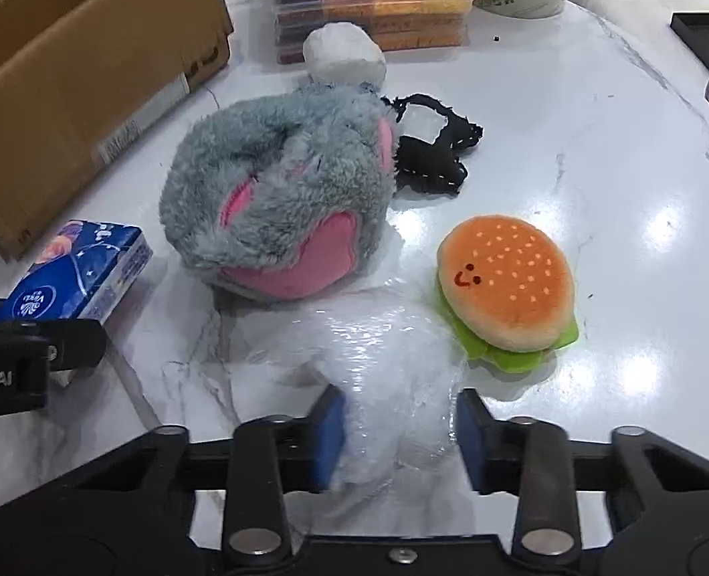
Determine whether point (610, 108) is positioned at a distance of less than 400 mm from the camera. yes
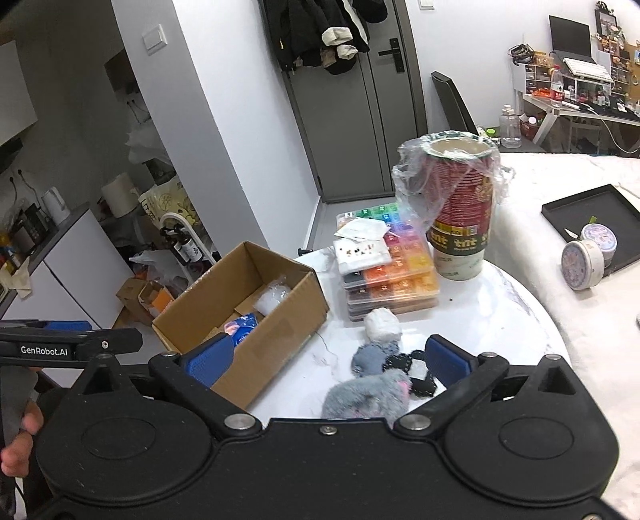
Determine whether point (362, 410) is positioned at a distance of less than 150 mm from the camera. no
